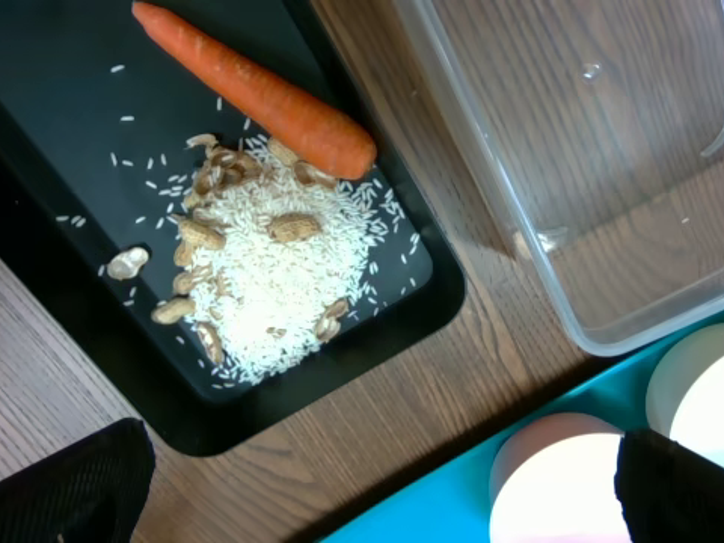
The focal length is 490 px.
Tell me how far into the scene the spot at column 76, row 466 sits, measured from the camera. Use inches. 3.0 in.
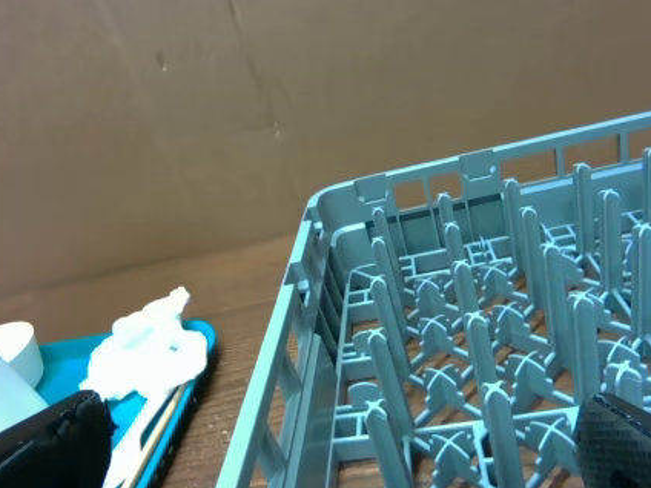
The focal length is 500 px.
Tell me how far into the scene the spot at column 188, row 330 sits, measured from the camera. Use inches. 17.9 in.
